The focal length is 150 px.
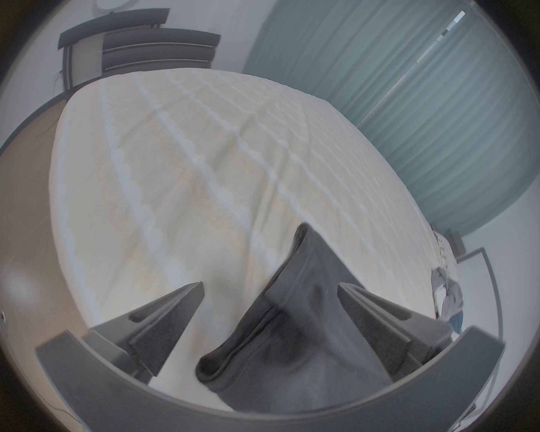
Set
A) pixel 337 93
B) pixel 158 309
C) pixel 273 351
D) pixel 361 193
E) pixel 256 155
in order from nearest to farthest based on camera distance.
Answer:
pixel 158 309, pixel 273 351, pixel 256 155, pixel 361 193, pixel 337 93

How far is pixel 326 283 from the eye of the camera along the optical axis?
0.14m

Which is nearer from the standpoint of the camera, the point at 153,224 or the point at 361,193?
the point at 153,224

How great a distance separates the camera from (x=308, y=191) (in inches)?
8.25

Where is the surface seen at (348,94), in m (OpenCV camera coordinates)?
(0.742, -1.134, 1.007)

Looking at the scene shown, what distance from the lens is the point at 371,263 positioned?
20.3cm

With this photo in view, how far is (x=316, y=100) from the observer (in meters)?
0.73

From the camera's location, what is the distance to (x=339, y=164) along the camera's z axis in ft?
1.04

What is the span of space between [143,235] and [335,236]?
21.5cm

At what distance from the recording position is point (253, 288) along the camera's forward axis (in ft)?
0.37

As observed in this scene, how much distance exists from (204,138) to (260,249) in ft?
0.51

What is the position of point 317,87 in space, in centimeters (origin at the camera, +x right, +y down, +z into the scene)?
(48.7, -129.4, 112.5)

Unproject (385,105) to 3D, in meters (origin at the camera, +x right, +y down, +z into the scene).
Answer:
(1.021, -0.981, 0.870)

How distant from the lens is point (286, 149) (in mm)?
238

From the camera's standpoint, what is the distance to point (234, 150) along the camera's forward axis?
18.1cm

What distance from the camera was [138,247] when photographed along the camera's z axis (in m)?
0.09

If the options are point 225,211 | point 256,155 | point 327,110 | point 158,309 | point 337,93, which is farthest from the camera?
point 337,93

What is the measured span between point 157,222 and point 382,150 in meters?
1.65

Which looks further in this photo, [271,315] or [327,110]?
[327,110]

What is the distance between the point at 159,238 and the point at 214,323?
77mm

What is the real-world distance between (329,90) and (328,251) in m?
1.65

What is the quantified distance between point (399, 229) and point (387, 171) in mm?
526

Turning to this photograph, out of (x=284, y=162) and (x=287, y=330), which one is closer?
(x=287, y=330)
